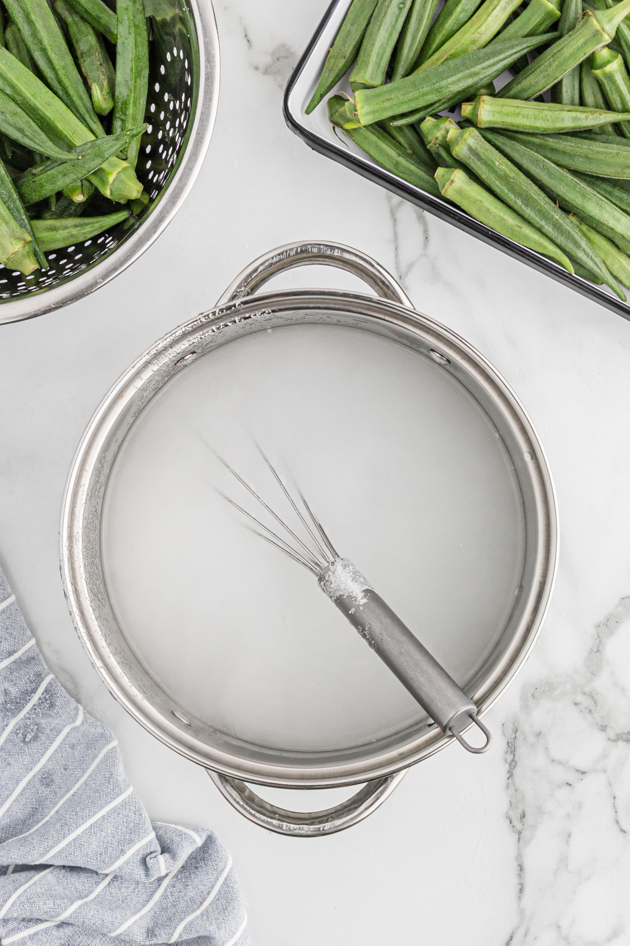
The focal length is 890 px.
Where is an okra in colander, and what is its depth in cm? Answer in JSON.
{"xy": [74, 229], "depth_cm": 47.4}
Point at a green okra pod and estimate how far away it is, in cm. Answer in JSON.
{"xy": [442, 80], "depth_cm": 48.4}
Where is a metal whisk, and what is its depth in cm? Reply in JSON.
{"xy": [368, 612], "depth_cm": 40.7}
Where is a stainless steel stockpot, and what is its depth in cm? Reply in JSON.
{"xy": [89, 536], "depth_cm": 45.6}
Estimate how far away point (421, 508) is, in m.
0.472
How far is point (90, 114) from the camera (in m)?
0.478
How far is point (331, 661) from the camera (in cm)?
47.0
